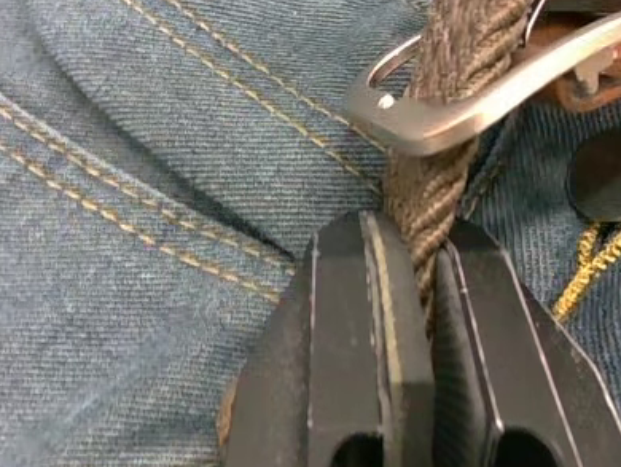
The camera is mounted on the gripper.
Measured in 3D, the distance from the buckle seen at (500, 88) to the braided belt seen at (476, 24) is 1 cm.
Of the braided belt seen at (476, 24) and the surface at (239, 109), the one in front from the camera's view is the braided belt seen at (476, 24).
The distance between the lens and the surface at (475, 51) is 7 cm.
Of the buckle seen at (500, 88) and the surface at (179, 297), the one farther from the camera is the surface at (179, 297).
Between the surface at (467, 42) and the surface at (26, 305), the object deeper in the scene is the surface at (26, 305).
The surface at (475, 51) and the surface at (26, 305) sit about 8 cm from each other.
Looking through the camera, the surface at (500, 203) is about 10 cm away.
